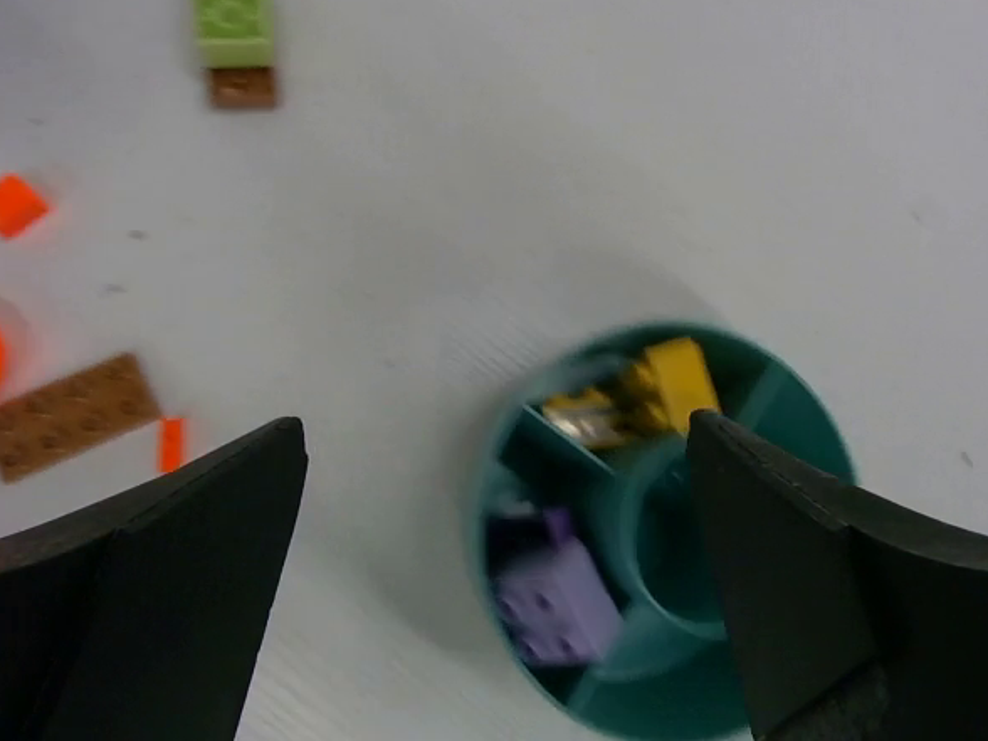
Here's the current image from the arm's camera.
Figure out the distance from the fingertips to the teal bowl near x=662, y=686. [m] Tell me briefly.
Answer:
roughly 0.169 m
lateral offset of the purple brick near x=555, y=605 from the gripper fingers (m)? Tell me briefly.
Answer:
0.016 m to the right or so.
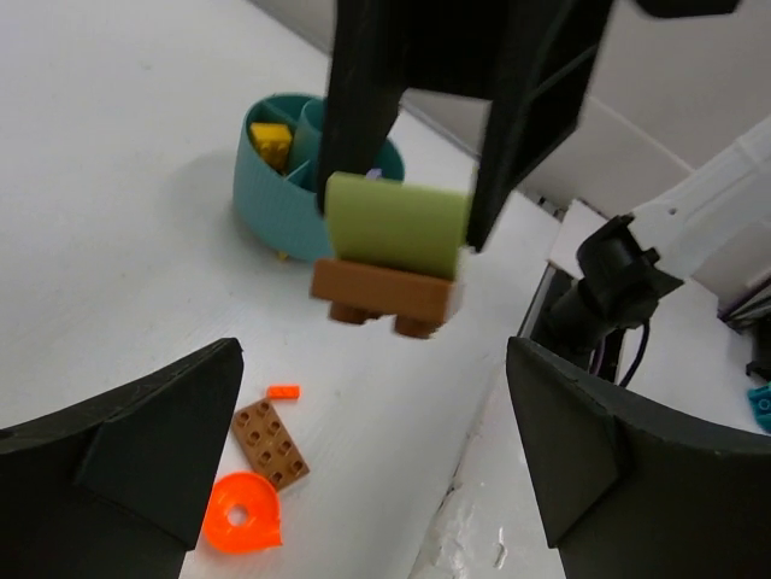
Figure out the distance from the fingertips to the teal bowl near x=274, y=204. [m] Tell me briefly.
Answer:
roughly 0.256 m
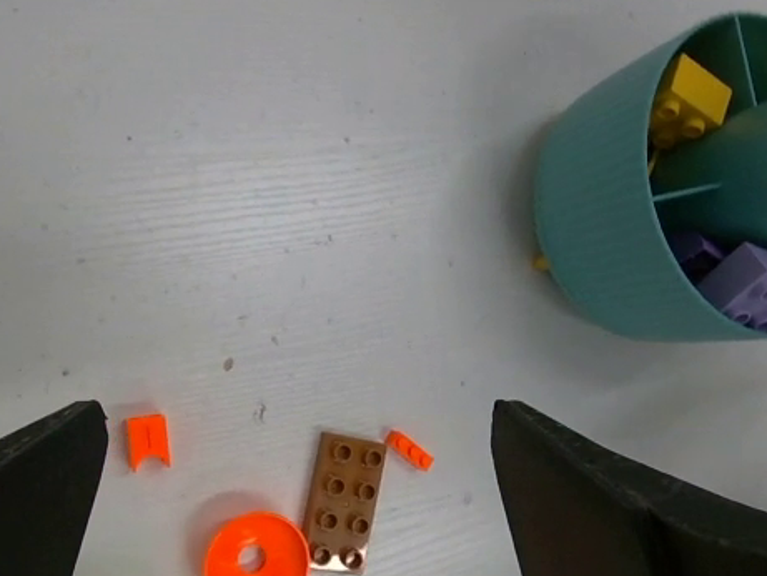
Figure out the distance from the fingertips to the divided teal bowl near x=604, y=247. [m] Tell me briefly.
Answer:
roughly 0.210 m
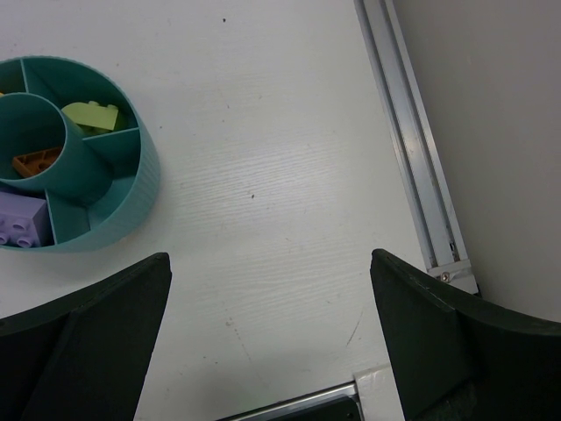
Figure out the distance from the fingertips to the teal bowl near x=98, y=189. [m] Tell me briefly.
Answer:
roughly 0.219 m
